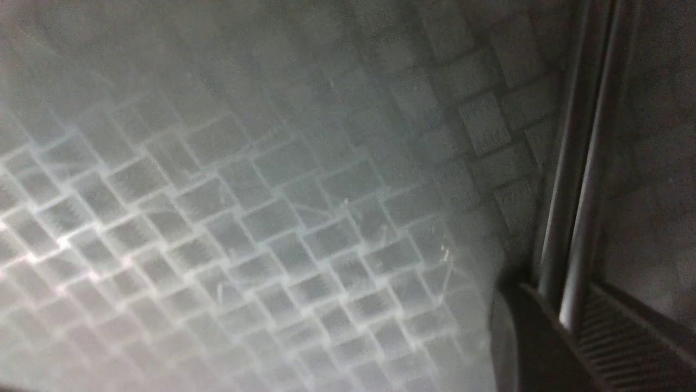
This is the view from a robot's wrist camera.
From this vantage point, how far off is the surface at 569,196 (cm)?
10.5 cm
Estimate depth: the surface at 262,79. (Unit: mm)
94 mm
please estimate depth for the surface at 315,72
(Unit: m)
0.094 m
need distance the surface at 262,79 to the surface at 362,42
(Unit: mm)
20 mm
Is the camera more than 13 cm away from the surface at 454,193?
no
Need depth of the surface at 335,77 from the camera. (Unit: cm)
9.4 cm
